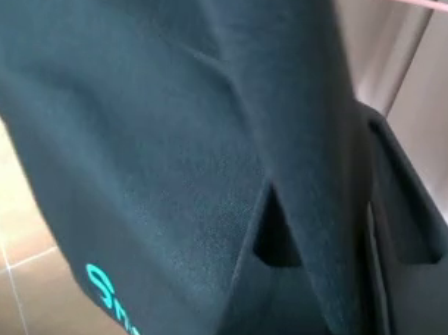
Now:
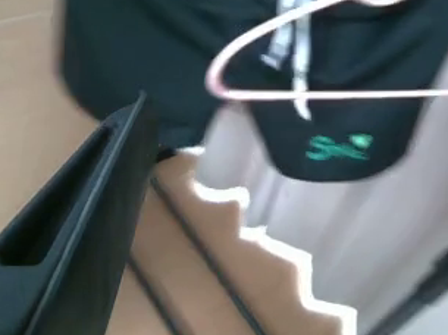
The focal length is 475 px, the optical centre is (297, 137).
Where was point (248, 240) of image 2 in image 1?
hidden
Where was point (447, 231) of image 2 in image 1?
out of view
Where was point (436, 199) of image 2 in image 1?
out of view
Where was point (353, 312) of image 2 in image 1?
hidden
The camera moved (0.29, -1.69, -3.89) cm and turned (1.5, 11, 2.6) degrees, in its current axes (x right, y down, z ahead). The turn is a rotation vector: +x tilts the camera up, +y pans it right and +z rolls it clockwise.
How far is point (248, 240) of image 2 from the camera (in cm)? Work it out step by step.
In image 1: hidden, so can't triangulate
Depth by eye ≈ 123.4 cm
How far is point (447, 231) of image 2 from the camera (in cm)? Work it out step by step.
In image 1: out of view, so can't triangulate
Depth by eye ≈ 82.9 cm
